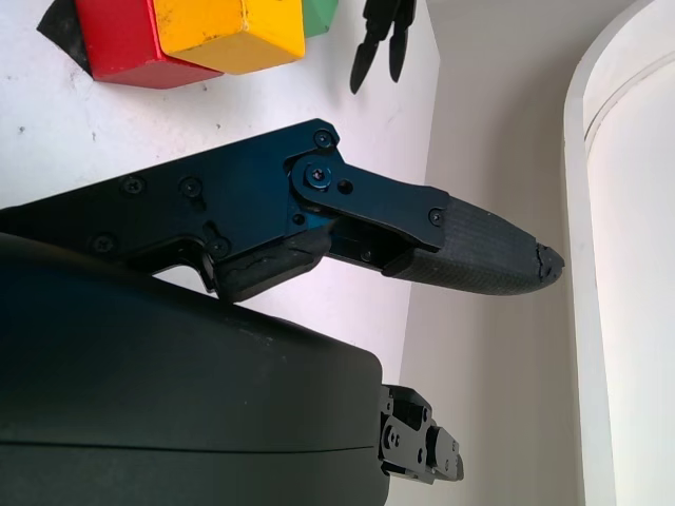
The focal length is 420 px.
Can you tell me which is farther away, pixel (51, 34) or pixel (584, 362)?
pixel (584, 362)
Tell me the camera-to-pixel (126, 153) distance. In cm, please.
21.9 centimeters
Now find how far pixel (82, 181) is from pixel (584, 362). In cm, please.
61.5 centimeters
